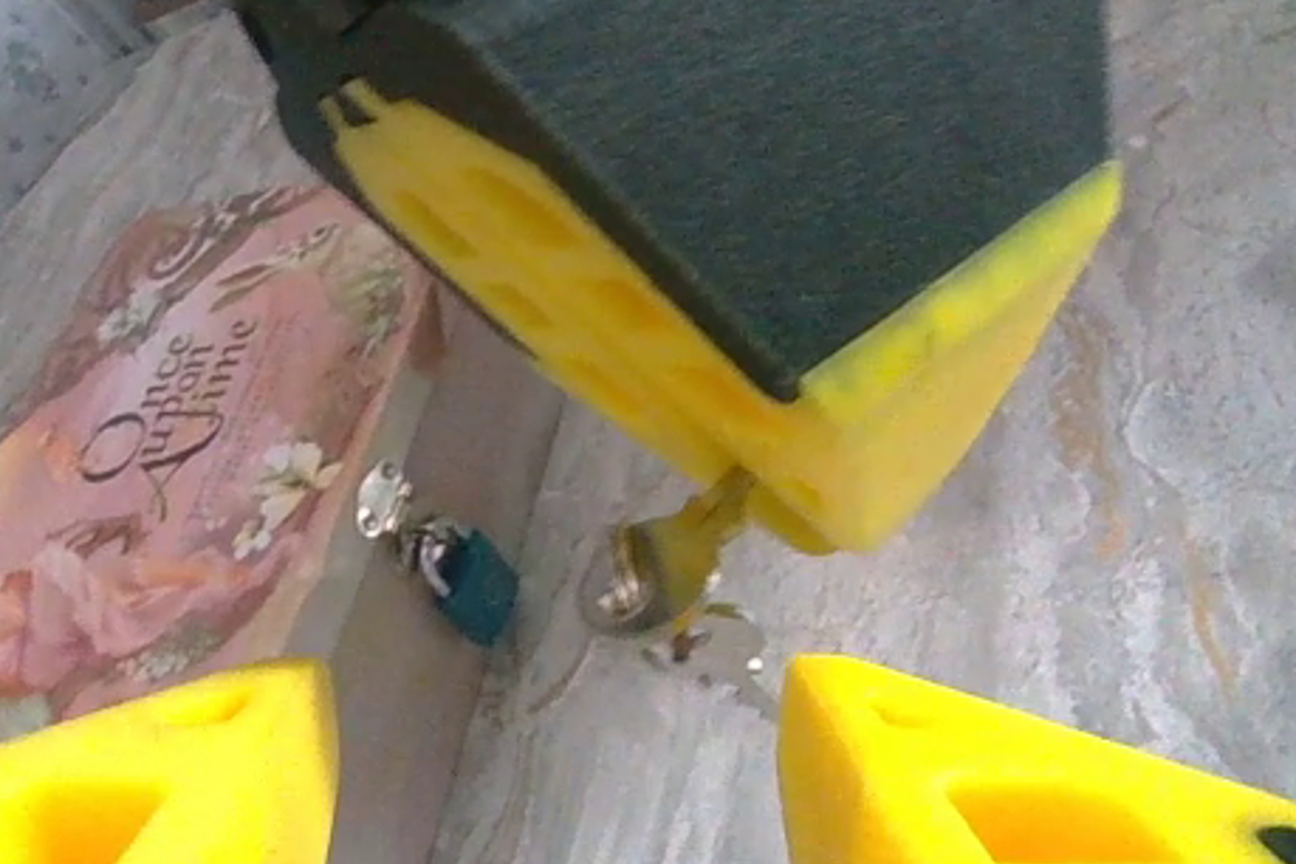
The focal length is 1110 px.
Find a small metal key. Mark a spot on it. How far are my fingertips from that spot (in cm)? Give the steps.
Where the fingertips would meet: pixel (554, 720), depth ≈ 9.3 cm
Small metal key: pixel (715, 648), depth ≈ 30.7 cm
Forward = object depth − fingertip depth = 30.7 − 9.3 = 21.4 cm
Right of the fingertips ≈ 4.8 cm
Down from the fingertips ≈ 6.1 cm
Total distance = √(forward² + right² + down²) = √(21.4² + 4.8² + 6.1²) = 22.8 cm
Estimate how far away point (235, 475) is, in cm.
31.9
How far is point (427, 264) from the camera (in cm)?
11.1
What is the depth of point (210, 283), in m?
0.389
